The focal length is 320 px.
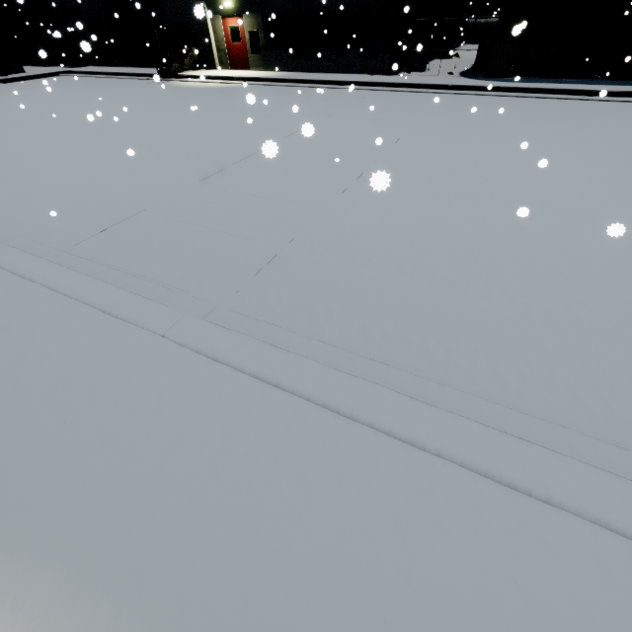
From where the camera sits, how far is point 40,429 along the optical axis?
235 centimetres

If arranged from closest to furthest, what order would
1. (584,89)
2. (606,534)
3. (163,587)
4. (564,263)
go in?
1. (163,587)
2. (606,534)
3. (564,263)
4. (584,89)

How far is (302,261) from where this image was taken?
435 centimetres

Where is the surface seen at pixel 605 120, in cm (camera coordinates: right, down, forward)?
(848, -571, 925)

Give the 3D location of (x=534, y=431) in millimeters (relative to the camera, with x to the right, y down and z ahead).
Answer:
(1685, 886, 2434)

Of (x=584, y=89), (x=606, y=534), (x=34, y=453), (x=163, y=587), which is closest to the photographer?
(x=163, y=587)

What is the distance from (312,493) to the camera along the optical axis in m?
1.99

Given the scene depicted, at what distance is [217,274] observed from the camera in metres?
4.19

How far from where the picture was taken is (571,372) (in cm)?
289

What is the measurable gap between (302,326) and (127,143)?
903cm

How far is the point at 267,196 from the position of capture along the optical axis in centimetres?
600

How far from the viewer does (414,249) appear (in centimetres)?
449

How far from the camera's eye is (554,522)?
183cm

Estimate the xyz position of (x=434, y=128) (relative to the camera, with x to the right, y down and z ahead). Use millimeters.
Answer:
(3419, -5422, 9156)

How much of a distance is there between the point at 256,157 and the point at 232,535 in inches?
309

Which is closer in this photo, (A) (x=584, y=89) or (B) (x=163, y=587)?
(B) (x=163, y=587)

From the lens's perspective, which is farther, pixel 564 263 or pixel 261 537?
pixel 564 263

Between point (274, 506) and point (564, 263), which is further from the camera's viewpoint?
point (564, 263)

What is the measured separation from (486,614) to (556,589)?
0.40 metres

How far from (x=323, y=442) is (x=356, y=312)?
1.68 metres

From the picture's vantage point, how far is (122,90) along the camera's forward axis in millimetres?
16203

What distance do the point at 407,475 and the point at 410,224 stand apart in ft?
13.0

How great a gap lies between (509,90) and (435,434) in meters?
15.6
